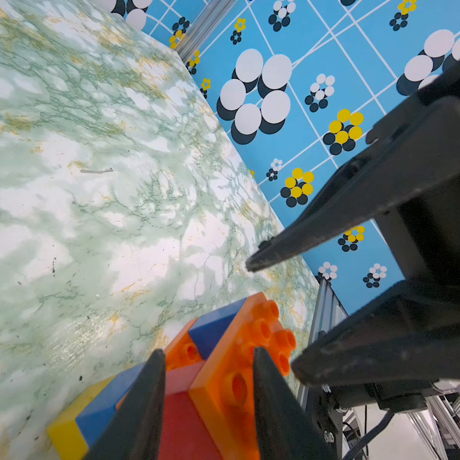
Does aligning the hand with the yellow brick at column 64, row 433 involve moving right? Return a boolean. false
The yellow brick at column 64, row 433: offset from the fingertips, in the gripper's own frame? 7.6 cm to the left, 7.5 cm down, 1.3 cm forward
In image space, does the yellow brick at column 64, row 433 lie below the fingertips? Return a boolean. true
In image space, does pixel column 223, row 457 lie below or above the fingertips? below
